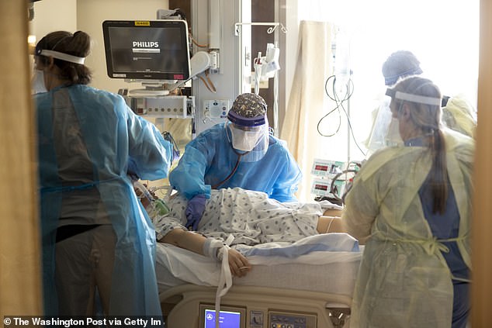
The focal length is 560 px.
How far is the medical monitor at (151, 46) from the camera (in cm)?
230.1
